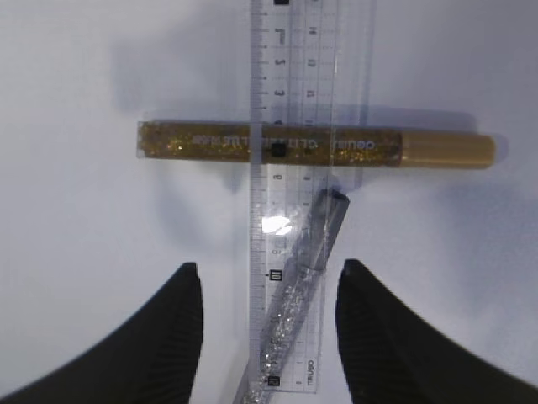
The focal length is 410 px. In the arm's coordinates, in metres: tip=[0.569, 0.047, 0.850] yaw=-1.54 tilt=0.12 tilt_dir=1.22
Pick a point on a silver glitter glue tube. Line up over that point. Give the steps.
Silver glitter glue tube: at (307, 263)
Going straight down, the gripper lands at: (276, 214)
Gap right in the picture ≈ 0.012 m
Gap up in the picture ≈ -0.020 m
Picture right, in the arm's axes = (cos(yaw), sin(yaw)) = (cos(-1.54), sin(-1.54)) = (0.031, -1.000)
Picture up, in the arm's axes = (-sin(yaw), cos(yaw)) = (1.000, 0.031)
Move = gap right × picture right + gap up × picture up = 0.012 × (0.031, -1.000) + (-0.020) × (1.000, 0.031) = (-0.020, -0.013) m
Goal = tip + move = (0.569, 0.047) + (-0.020, -0.013) = (0.549, 0.034) m
Length of the move = √((-0.020)² + (-0.013)²) = 0.024 m
Lined up to begin with (within 0.02 m)? 0.024 ≥ 0.02, so no
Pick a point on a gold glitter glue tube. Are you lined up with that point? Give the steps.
Gold glitter glue tube: at (339, 146)
Going straight down, the gripper lands at: (276, 214)
Gap right in the picture ≈ 0.022 m
Gap up in the picture ≈ 0.026 m
Picture right, in the arm's axes = (cos(yaw), sin(yaw)) = (cos(-1.54), sin(-1.54)) = (0.031, -1.000)
Picture up, in the arm's axes = (-sin(yaw), cos(yaw)) = (1.000, 0.031)
Move = gap right × picture right + gap up × picture up = 0.022 × (0.031, -1.000) + 0.026 × (1.000, 0.031) = (0.027, -0.021) m
Goal = tip + move = (0.569, 0.047) + (0.027, -0.021) = (0.596, 0.026) m
Length of the move = √(0.027² + (-0.021)²) = 0.034 m
Lined up (within 0.02 m)? 0.034 ≥ 0.02, so no
